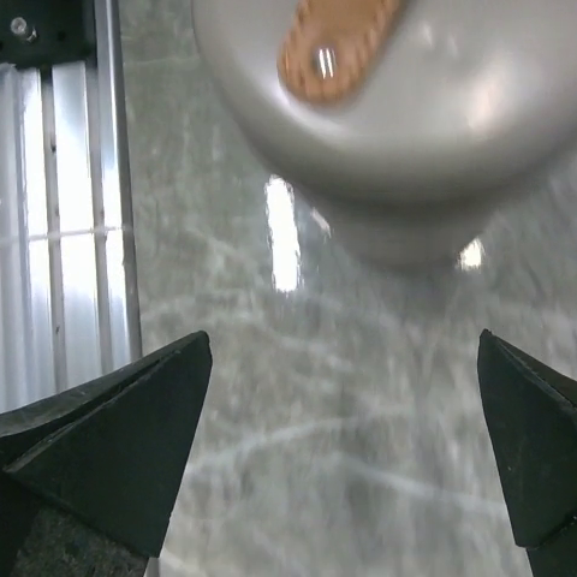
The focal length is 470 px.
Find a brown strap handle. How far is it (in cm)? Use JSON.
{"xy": [337, 36], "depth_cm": 9.6}
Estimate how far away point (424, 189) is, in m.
0.10
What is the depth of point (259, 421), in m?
0.26
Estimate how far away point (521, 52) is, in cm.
9.6
